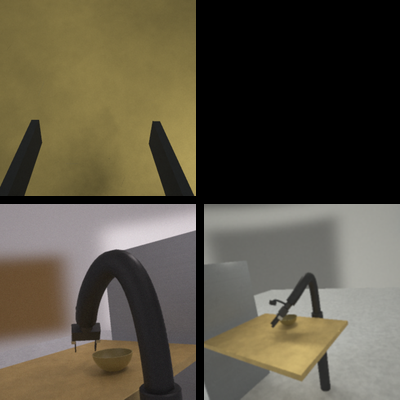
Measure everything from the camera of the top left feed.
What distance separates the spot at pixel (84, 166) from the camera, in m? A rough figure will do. It's about 0.17 m away.
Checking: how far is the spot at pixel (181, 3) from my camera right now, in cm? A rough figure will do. That's 22 cm.
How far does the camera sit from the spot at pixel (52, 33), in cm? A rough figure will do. 22 cm.
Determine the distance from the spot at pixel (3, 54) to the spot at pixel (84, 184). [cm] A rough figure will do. Just about 14 cm.
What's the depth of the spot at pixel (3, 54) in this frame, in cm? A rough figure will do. That's 21 cm.
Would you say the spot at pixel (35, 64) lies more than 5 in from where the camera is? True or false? true
